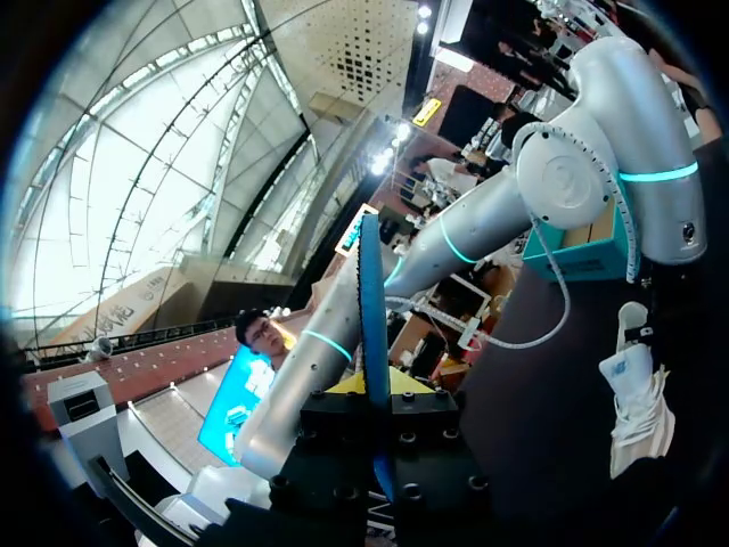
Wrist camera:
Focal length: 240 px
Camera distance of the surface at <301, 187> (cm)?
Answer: Maybe 584.7 cm.
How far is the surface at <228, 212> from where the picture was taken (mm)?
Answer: That's 4277 mm.
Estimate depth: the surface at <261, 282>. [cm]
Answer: Around 602.9 cm.
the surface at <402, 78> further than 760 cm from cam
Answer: no
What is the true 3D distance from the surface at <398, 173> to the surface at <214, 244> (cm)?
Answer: Best guess: 527.0 cm.
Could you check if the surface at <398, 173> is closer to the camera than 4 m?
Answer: no
